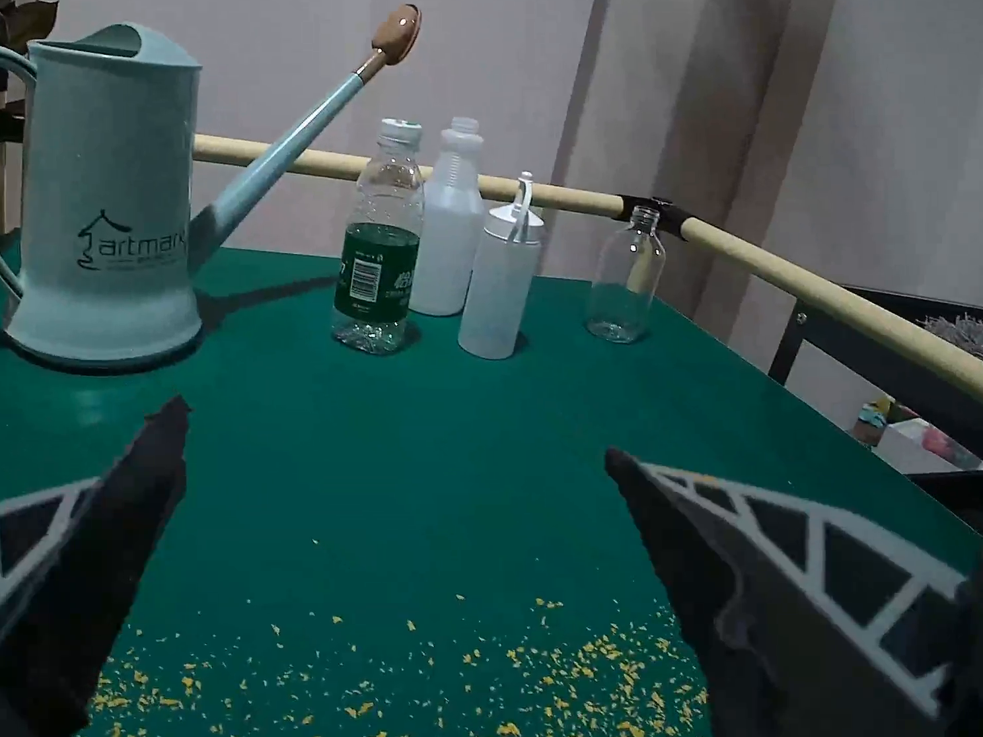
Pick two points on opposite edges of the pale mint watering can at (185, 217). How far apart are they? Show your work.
Actual span ≈ 20.5 cm
Edges: (174, 43), (193, 340)
Span in the image = sqrt((193 - 174)^2 + (340 - 43)^2) = 298 px
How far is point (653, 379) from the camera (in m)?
0.58
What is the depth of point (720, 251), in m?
0.69
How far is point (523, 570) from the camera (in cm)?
32.3
